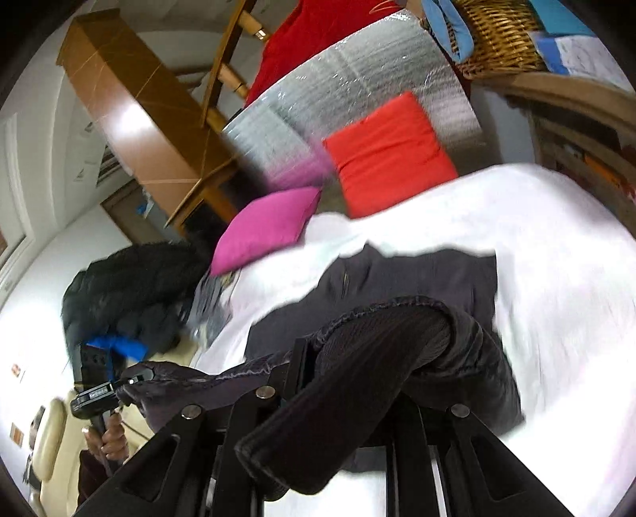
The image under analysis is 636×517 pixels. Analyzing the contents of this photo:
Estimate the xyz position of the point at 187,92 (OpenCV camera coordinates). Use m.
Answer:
(-0.733, -1.009, 0.880)

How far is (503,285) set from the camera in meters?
0.297

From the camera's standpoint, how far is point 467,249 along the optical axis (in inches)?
15.41

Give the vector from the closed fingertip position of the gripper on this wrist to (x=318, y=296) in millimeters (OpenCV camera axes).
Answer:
(-11, 2, 416)

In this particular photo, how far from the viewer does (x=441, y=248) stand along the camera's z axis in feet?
1.314

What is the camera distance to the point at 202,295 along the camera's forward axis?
825 mm

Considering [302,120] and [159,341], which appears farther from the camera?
[302,120]

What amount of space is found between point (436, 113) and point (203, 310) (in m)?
1.099

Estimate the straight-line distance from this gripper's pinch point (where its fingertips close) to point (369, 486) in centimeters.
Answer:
21.8

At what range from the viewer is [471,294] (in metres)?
0.280

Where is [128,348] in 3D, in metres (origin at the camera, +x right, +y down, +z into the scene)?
(-0.703, 0.249, 0.658)

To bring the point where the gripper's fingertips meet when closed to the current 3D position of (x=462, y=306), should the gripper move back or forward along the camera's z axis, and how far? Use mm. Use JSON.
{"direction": "forward", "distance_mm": 150}

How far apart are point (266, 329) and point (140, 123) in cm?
110.4

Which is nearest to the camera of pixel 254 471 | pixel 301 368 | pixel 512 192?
pixel 254 471

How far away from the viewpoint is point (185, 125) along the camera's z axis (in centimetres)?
85.8

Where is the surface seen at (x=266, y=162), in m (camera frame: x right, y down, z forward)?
(-0.254, -0.529, 0.999)

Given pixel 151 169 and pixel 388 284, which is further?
pixel 151 169

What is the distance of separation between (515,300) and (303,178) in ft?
3.162

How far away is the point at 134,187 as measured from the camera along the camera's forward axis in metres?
3.133

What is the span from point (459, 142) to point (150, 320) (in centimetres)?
128.4

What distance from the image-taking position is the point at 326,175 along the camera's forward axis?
0.994m

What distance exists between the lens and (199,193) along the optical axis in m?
0.936

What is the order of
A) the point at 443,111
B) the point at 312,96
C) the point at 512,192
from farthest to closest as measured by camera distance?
the point at 312,96
the point at 443,111
the point at 512,192

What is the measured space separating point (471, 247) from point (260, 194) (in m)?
1.012

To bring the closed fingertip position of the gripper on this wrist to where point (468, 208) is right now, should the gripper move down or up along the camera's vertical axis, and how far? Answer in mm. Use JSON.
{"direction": "up", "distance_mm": 196}

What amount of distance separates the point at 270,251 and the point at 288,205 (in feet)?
0.548

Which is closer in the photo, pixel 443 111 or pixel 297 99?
pixel 443 111
